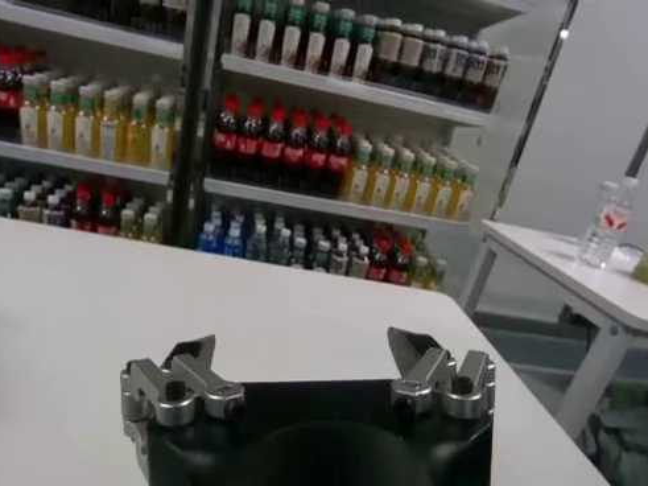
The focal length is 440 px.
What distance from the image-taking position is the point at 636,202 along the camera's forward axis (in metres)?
2.242

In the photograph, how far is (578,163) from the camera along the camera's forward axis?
7.012 feet

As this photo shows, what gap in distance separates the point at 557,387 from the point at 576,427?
637mm

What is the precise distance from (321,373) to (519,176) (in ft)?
6.382

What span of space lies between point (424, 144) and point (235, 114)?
755mm

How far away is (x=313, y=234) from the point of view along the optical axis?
1.522 m

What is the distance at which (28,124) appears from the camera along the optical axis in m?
1.184

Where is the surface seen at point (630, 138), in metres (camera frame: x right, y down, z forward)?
(1.420, -0.487, 2.130)

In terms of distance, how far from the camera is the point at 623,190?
3.547ft

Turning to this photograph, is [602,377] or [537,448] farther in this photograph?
[602,377]

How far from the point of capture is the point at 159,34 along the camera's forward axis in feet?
3.976

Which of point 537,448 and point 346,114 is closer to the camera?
point 537,448

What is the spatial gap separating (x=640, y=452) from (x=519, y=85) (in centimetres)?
111.6

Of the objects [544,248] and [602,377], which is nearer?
[602,377]

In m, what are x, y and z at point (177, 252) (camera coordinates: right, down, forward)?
(-0.213, 0.014, 0.620)

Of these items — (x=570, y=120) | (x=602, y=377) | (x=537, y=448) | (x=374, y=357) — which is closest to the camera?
(x=537, y=448)

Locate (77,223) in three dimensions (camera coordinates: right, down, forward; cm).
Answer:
(-75.6, -5.9, 128.4)

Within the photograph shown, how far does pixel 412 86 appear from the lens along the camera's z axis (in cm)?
137.9

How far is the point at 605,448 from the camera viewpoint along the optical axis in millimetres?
1299

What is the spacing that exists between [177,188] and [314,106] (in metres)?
0.633

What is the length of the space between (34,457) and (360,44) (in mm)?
1282

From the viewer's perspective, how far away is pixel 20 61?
1.188m

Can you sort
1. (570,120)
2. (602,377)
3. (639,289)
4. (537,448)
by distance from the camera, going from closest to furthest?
(537,448) → (602,377) → (639,289) → (570,120)
